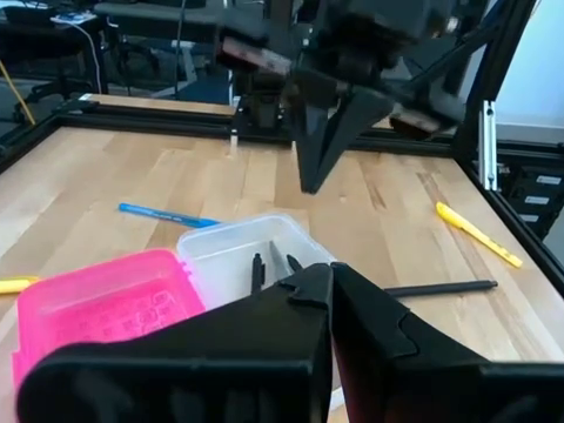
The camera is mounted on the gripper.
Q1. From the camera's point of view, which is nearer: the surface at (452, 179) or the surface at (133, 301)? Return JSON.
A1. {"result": "surface at (133, 301)"}

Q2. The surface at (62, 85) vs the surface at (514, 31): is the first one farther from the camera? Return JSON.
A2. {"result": true}

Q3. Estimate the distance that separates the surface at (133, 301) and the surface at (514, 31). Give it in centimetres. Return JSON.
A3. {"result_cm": 64.6}

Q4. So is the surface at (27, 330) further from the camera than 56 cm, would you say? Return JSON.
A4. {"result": false}

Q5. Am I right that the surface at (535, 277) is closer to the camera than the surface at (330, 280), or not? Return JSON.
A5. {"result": false}

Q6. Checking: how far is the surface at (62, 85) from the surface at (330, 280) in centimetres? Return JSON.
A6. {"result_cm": 362.8}

